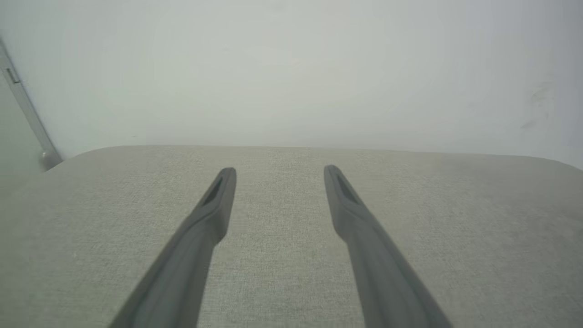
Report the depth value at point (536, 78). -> 56.0cm
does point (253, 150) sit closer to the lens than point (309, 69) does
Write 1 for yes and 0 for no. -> 1
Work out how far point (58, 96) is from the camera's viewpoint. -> 56.5cm
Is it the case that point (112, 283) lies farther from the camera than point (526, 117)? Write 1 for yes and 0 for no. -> 0
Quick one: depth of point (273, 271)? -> 21.1cm
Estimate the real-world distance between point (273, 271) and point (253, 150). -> 26.1cm
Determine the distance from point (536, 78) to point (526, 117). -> 11.4cm
